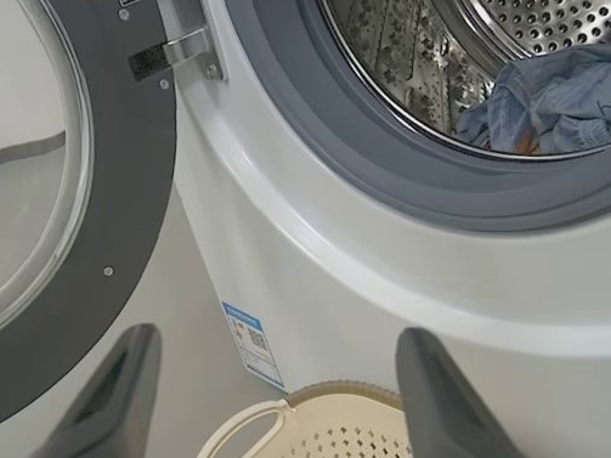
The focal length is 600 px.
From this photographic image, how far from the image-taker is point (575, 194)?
0.318 metres

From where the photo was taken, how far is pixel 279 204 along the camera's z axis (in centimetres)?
48.3

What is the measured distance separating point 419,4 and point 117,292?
1.299ft

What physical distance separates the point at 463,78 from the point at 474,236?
262 mm

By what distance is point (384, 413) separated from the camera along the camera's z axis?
472mm

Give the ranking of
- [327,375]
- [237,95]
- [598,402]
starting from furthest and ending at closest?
[327,375], [237,95], [598,402]

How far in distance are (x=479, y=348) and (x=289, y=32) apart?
24.9 cm

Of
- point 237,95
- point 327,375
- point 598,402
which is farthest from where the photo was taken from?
point 327,375

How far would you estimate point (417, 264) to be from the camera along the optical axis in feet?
1.383

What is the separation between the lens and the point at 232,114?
18.52 inches

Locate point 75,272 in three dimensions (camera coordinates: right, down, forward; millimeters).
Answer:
(-174, 33, 439)

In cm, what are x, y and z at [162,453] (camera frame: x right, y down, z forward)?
(-15.7, 24.7, 63.7)

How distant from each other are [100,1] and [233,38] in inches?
3.70

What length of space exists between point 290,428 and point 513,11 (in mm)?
441

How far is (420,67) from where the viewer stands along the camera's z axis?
583 millimetres

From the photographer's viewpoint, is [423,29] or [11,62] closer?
[11,62]

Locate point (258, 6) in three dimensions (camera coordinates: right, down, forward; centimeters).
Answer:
(-3.2, -14.9, 40.1)

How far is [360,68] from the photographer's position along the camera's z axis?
0.451 metres

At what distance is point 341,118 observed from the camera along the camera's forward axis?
1.376ft

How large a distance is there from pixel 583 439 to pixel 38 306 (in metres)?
0.380

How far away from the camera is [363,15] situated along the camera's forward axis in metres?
0.558

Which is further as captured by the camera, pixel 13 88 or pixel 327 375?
pixel 327 375

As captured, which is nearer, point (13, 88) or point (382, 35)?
point (13, 88)
